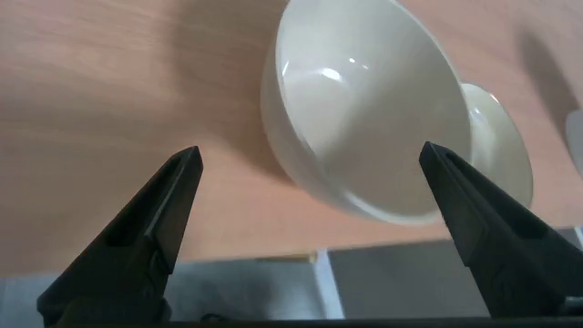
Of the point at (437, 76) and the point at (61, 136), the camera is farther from the point at (437, 76).
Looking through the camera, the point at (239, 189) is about 0.18 meters away.
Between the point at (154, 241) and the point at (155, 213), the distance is 0.01 meters.
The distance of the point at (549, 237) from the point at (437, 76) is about 0.16 meters.
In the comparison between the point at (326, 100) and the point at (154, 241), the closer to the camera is the point at (154, 241).
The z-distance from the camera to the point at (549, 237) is 0.07 meters.
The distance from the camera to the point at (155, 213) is 0.09 meters.
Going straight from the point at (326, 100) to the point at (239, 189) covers 0.10 meters.
